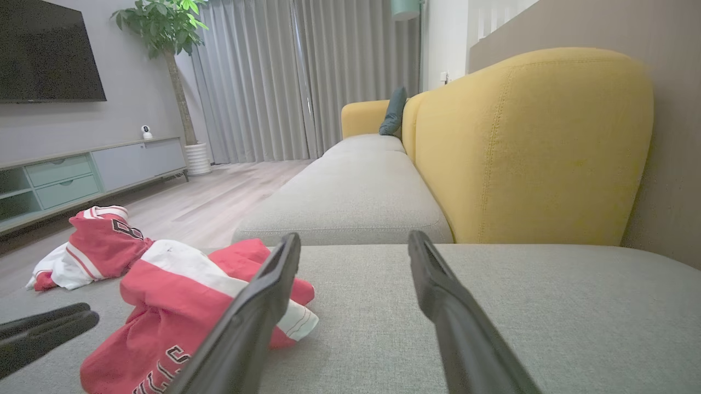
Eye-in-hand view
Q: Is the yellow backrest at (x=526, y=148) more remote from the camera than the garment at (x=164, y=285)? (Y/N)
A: Y
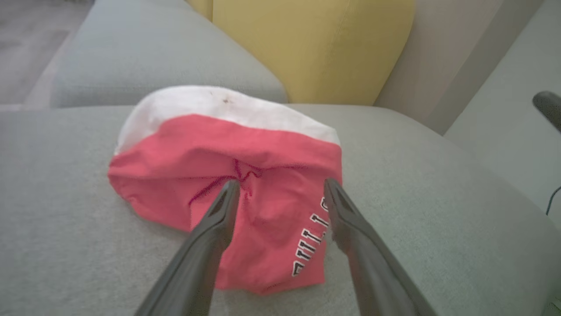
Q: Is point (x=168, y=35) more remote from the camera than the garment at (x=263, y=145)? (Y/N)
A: Y
